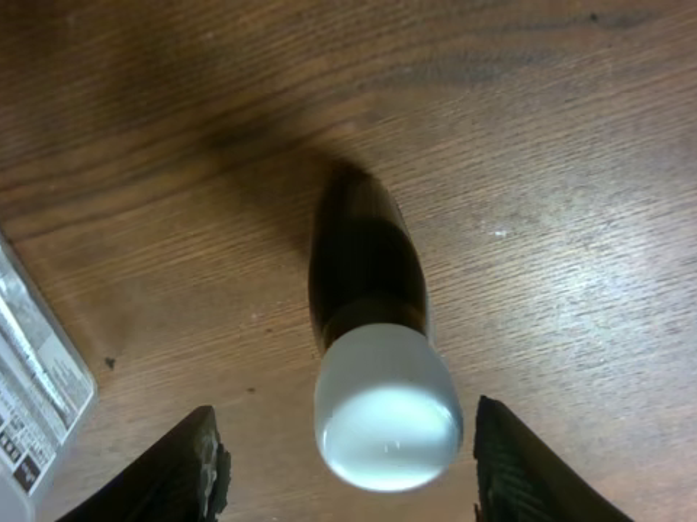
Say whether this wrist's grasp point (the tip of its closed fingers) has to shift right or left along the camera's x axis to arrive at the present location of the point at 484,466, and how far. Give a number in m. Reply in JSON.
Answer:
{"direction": "right", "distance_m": 0.030}

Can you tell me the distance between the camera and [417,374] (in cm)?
8.8

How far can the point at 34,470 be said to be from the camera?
160 mm

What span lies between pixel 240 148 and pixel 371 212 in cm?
6.5

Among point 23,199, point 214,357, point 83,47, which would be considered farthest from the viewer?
point 214,357

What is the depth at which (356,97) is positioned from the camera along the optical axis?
17.1cm

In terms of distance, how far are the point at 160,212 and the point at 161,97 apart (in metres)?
0.04

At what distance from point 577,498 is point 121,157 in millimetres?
178

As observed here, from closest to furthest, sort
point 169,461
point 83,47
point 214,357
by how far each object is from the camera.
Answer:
point 169,461, point 83,47, point 214,357

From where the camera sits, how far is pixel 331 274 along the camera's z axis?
12.3 centimetres

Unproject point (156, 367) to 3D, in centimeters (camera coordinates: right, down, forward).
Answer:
(-9.0, 5.0, 21.5)

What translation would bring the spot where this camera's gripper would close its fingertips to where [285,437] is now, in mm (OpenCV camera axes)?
(-28, 54, 140)

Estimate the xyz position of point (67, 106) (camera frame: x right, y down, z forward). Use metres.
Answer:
(-0.103, -0.057, 0.167)

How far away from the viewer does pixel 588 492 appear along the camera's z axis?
61mm

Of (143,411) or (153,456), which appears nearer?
(153,456)

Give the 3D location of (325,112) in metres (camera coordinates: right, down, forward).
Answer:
(-0.008, -0.055, 0.173)

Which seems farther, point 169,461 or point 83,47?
point 83,47

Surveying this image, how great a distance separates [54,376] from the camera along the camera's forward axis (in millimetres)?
184

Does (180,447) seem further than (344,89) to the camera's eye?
No

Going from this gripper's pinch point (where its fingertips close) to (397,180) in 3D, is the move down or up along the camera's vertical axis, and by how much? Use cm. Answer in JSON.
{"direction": "up", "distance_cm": 6.6}

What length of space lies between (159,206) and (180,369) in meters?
0.08

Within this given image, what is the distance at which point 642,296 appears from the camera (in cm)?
21.0

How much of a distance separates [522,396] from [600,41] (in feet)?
0.51

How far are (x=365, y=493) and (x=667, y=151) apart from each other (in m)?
0.21

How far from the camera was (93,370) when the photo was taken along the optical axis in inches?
8.47

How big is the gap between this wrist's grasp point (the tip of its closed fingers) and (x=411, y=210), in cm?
11.3

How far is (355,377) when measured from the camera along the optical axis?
8.9cm
